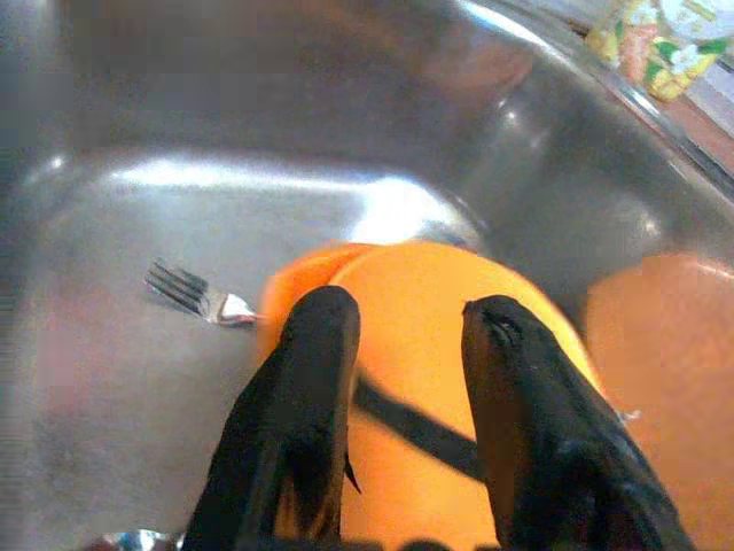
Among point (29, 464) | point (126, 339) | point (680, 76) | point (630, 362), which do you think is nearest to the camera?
point (29, 464)

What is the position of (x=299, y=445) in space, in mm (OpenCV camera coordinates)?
(-9, 22, 61)

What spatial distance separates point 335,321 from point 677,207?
0.260 metres

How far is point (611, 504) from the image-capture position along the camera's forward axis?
0.058 meters

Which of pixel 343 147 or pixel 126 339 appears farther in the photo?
pixel 343 147

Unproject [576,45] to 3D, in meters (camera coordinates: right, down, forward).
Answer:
(0.141, -0.159, 0.318)

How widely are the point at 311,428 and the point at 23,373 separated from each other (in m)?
0.207

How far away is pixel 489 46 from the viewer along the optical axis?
295 mm

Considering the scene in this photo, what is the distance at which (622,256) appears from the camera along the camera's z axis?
0.287 metres

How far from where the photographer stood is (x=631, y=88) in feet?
0.976

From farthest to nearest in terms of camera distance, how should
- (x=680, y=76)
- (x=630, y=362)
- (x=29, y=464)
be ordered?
(x=680, y=76)
(x=630, y=362)
(x=29, y=464)

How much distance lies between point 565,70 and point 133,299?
294 millimetres

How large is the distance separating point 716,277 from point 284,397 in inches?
10.54

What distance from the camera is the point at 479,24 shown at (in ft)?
0.945

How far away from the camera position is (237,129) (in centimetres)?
28.5

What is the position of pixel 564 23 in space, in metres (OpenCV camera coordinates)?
(0.147, -0.193, 0.353)

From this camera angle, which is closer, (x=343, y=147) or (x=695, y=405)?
(x=695, y=405)

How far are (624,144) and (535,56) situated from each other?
0.260ft

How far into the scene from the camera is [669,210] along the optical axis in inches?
10.49

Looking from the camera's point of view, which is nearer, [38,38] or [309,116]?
[38,38]

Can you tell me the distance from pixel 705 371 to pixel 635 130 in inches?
5.66

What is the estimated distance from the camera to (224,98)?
269mm

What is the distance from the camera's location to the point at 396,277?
0.208 m
